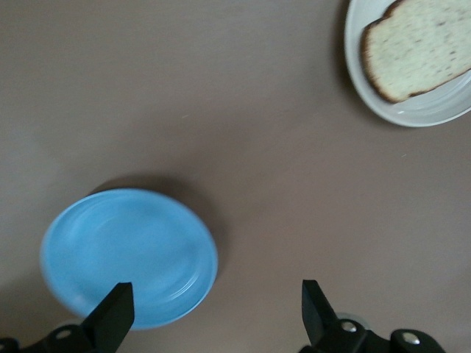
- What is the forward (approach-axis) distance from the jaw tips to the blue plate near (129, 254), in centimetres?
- 18.5 cm
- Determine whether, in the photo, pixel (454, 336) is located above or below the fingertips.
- below
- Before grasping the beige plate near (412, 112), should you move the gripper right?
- yes
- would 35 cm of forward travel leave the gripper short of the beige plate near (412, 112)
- no
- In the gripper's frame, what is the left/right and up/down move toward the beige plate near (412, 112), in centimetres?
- right 20.9 cm, up 12.5 cm
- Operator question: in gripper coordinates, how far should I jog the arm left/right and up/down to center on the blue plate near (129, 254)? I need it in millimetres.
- left 125 mm, down 47 mm
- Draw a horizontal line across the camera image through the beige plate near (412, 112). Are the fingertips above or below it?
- below
